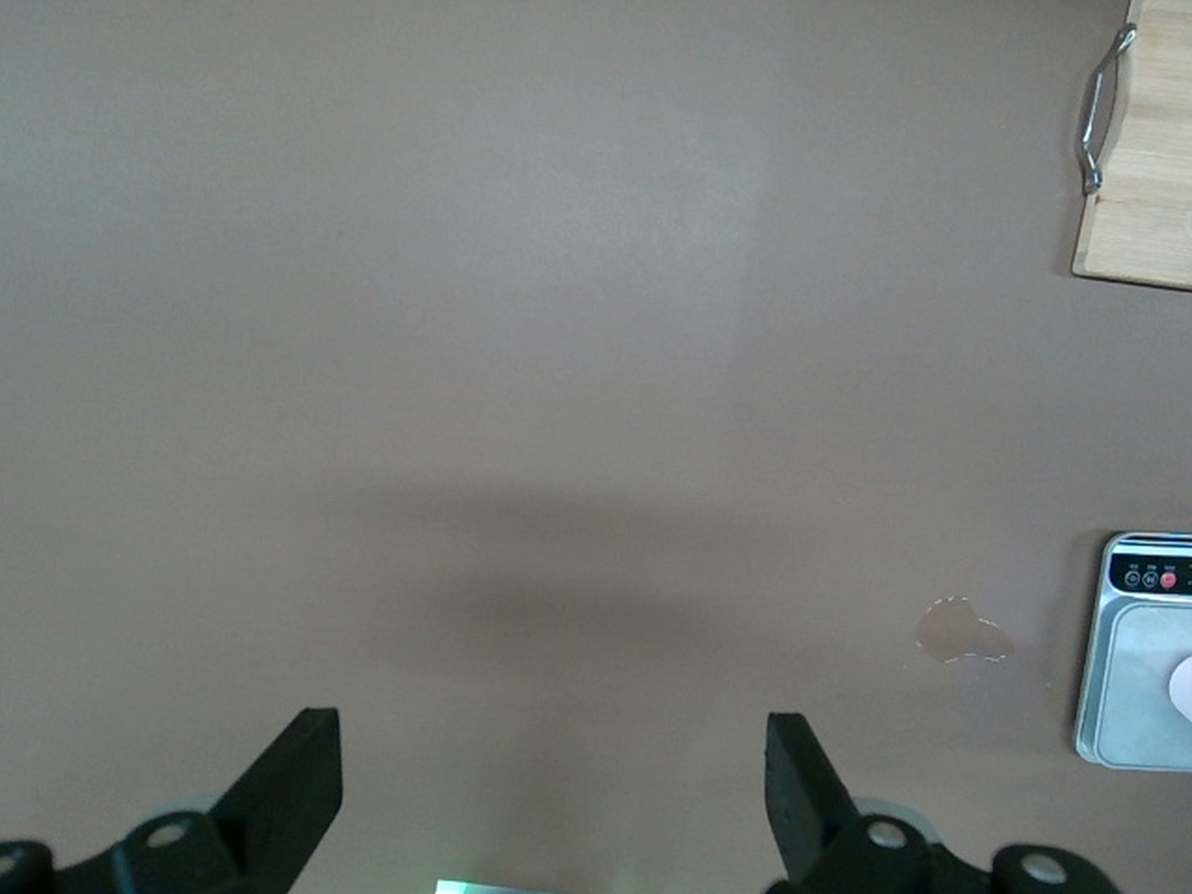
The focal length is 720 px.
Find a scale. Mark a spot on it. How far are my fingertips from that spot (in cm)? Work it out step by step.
Where the fingertips would meet: pixel (556, 727), depth ≈ 16.4 cm
Scale: pixel (1138, 652), depth ≈ 57.5 cm
Forward = object depth − fingertip depth = 57.5 − 16.4 = 41.1 cm
Right of the fingertips ≈ 44.2 cm
Down from the fingertips ≈ 9.7 cm
Total distance = √(forward² + right² + down²) = √(41.1² + 44.2² + 9.7²) = 61.1 cm
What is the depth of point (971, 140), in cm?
54.1
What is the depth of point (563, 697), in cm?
62.3
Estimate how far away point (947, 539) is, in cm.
59.6
